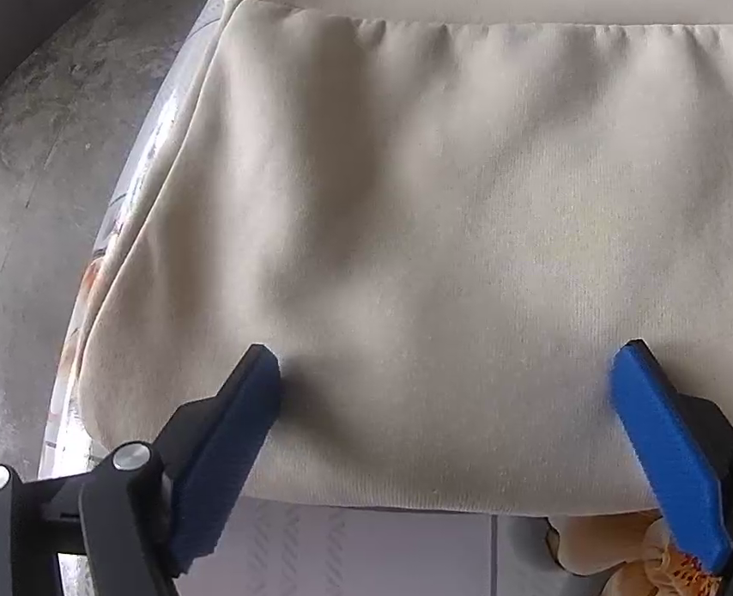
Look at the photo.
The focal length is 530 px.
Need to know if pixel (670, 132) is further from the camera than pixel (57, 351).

No.

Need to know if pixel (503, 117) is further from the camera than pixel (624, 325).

Yes.

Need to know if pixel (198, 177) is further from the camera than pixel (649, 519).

Yes.

